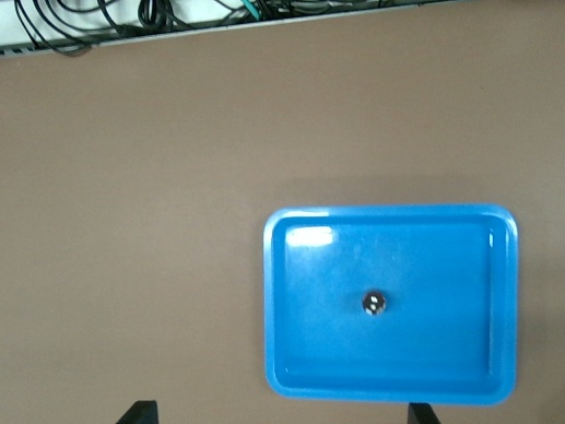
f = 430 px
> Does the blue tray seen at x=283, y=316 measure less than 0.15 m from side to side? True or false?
false
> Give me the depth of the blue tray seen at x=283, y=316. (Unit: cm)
61.3 cm
